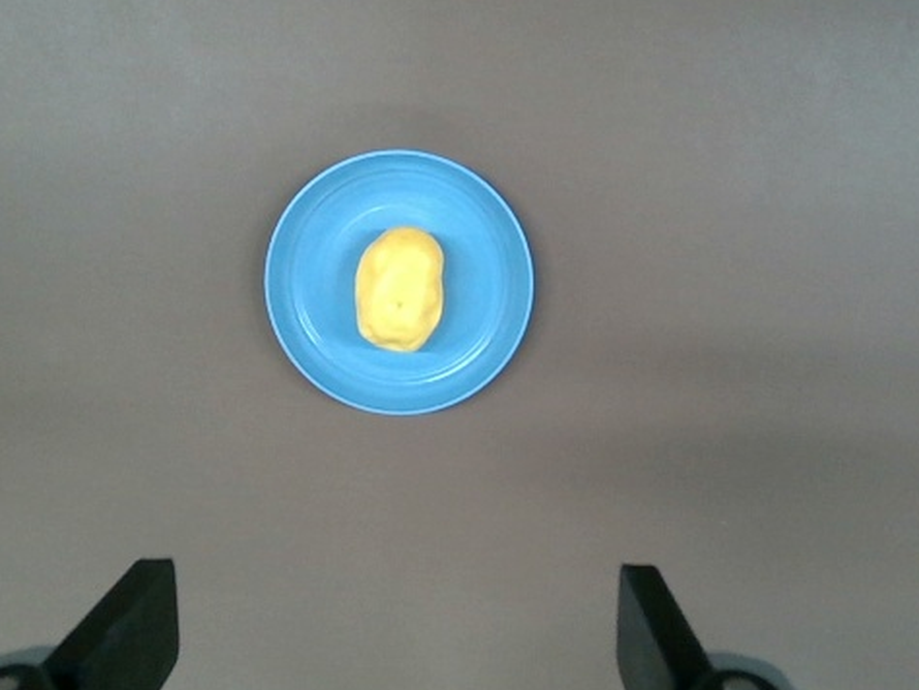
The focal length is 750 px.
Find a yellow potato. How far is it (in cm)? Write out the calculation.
Location: (400, 293)
Endpoints: (399, 227), (399, 351)
Size in the image = 351 - 227 = 124 px
Actual size ≈ 8.9 cm
Distance = focal length * actual size / size in the image = 750 * 8.9 / 124 = 53.8 cm
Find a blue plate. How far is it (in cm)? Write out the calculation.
Location: (375, 192)
Endpoints: (266, 282), (532, 282)
Size in the image = 532 - 266 = 266 px
Actual size ≈ 20.0 cm
Distance = focal length * actual size / size in the image = 750 * 20.0 / 266 = 56.4 cm
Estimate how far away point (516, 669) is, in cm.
63.5
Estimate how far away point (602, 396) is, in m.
0.595
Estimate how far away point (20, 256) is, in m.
0.579
